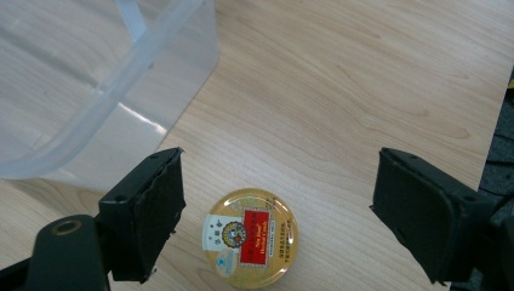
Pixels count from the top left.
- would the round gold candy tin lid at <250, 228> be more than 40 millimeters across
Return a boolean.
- True
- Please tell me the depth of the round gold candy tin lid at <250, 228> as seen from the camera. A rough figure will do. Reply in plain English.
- Somewhere near 189 millimeters.
